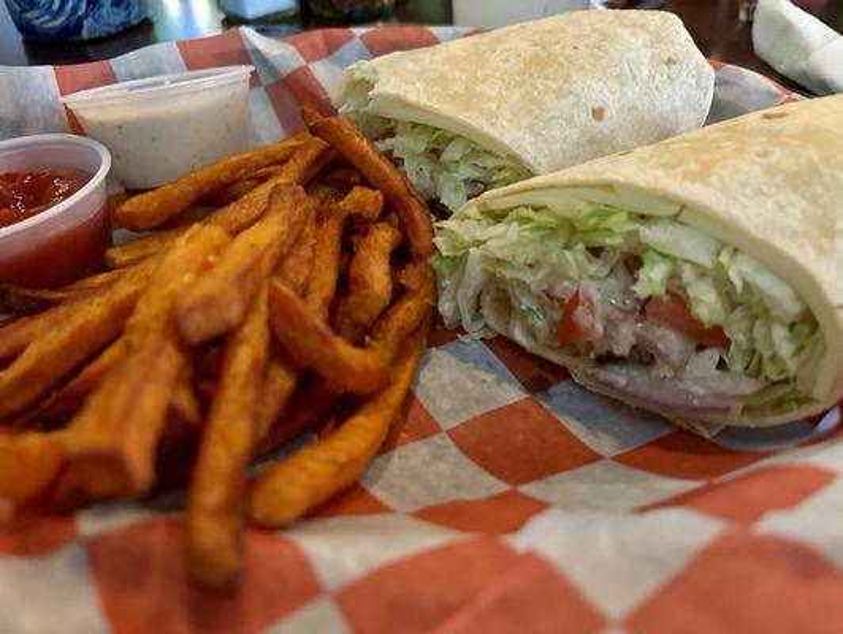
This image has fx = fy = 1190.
[request] Tell me how far into the scene the tomato slice at <683, 320> sits, measured from the camera.
[reply] It's about 30.0 cm away.
[request] How far into the scene is the single sweet potato fry at <227, 457>, counting from the camera?
[reply] Around 24.4 cm.
[request] What's the range from the camera to the plastic souffle cup at <167, 122>?
[reply] The plastic souffle cup at <167, 122> sits about 37.3 cm away.
[request] If I'm looking through this camera, how far away is the wrap half at <528, 97>?
[reply] About 34.8 cm.
